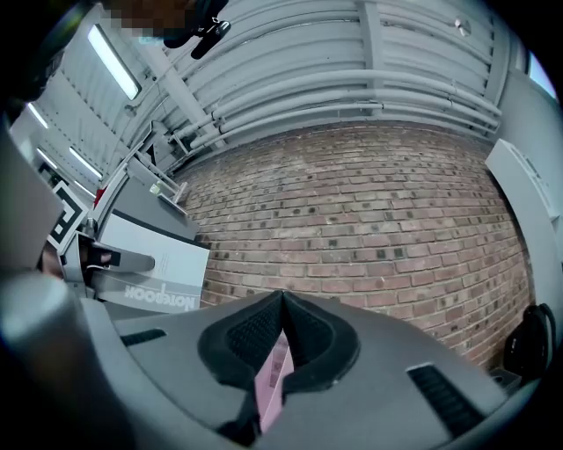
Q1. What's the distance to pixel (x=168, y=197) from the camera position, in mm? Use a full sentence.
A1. Pixel (x=168, y=197) is at a depth of 1090 mm.

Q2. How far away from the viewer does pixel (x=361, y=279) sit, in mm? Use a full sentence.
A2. The camera sees pixel (x=361, y=279) at a depth of 444 mm.

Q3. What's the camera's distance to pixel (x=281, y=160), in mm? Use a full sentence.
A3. Measured from the camera, pixel (x=281, y=160) is 932 mm away.

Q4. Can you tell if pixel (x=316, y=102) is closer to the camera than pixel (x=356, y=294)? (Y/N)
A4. N

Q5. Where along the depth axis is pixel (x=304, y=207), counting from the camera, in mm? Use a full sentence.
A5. The estimated depth of pixel (x=304, y=207) from the camera is 675 mm.

